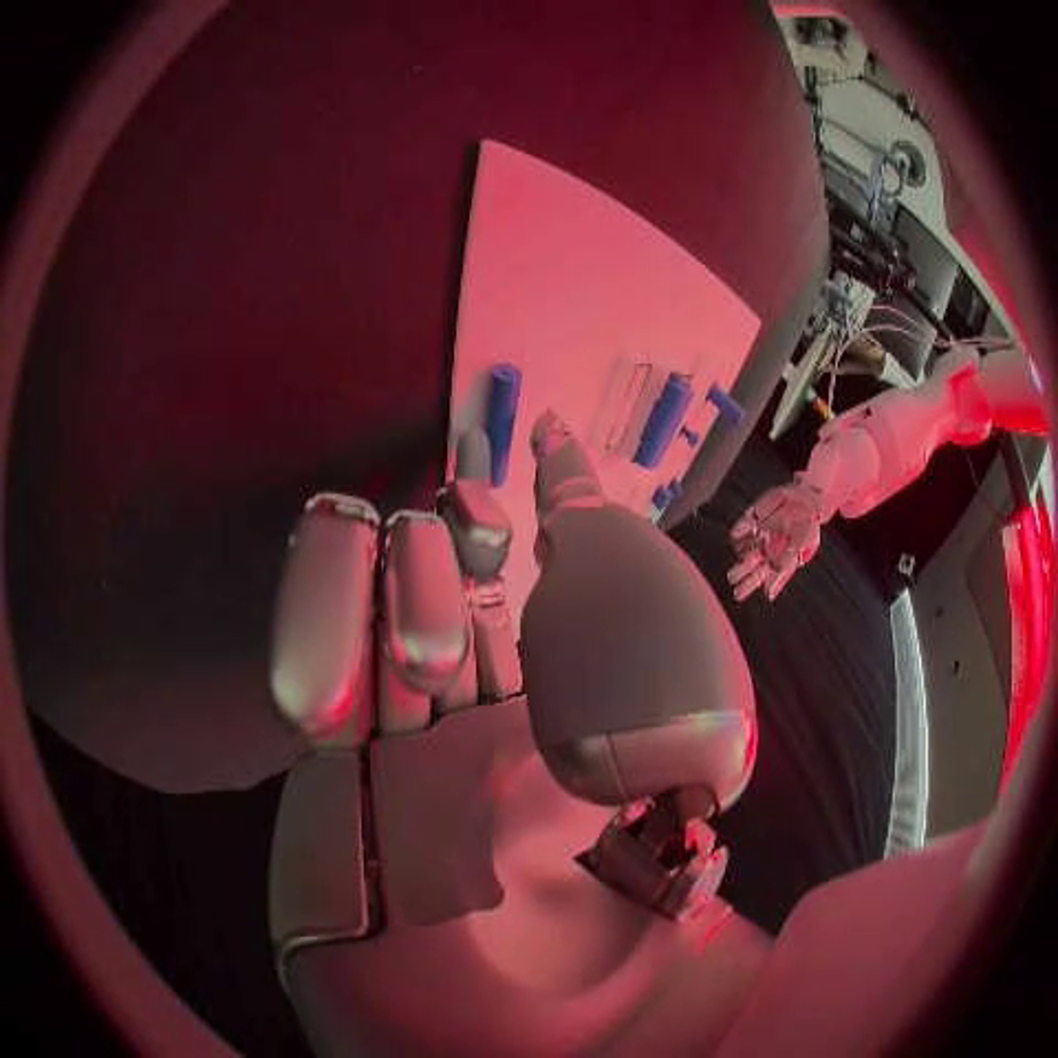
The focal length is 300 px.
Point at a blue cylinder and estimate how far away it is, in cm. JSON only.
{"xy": [671, 408], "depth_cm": 19.1}
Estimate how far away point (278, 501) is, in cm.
10.4
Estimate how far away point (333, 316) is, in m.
0.080
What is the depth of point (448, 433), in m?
0.137
